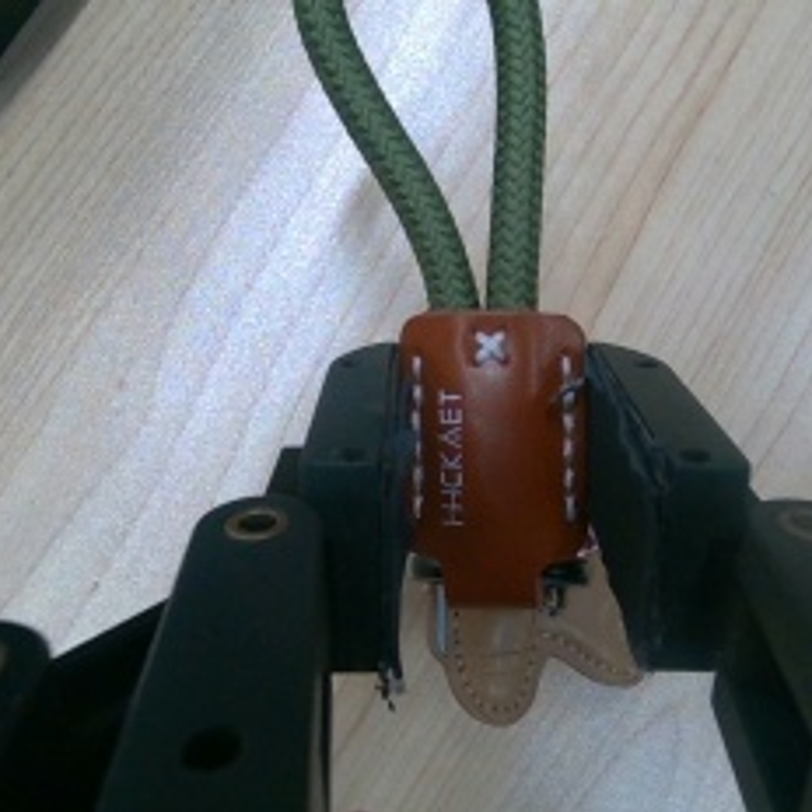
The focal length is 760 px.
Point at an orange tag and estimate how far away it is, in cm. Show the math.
Pixel: (491, 362)
Opposite edges: (493, 313), (493, 603)
Size in the image = 603 − 313 = 290 px
True size ≈ 3.7 cm
Depth = focal length × true size / size in the image = 760 × 3.7 / 290 = 9.7 cm
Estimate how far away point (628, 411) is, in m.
0.09
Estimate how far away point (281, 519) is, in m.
0.08
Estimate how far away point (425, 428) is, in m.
0.10
